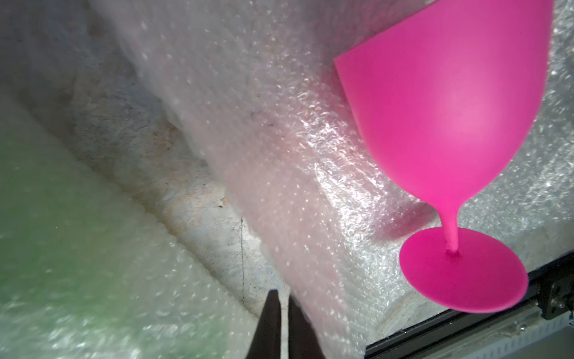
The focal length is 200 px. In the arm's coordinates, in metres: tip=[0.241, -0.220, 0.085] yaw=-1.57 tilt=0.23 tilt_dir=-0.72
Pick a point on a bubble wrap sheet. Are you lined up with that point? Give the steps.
Bubble wrap sheet: at (236, 61)
Where the gripper would land: (269, 220)
Offset right in the picture ≈ -0.018 m
Offset up in the picture ≈ 0.107 m
Picture right, in the arm's axes = (cos(yaw), sin(yaw)) = (cos(-1.57), sin(-1.57)) = (0.001, -1.000)
Picture up, in the arm's axes = (-sin(yaw), cos(yaw)) = (1.000, 0.001)
Move = offset right × picture right + offset up × picture up = -0.018 × (0.001, -1.000) + 0.107 × (1.000, 0.001) = (0.107, 0.018) m
Target = tip + move = (0.241, -0.220) + (0.107, 0.018) = (0.348, -0.202) m
Length of the move = √(0.107² + 0.018²) = 0.109 m
Lined up (within 0.02 m)? 0.109 ≥ 0.02, so no
